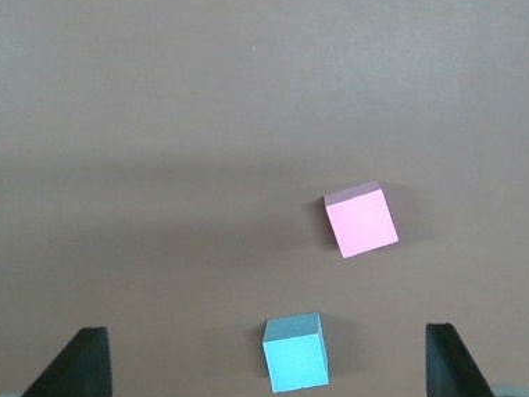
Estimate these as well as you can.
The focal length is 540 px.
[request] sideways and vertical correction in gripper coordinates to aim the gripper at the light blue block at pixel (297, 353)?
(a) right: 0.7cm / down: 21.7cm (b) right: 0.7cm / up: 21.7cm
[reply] a
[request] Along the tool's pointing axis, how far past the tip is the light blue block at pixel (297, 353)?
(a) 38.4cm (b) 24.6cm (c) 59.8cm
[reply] a
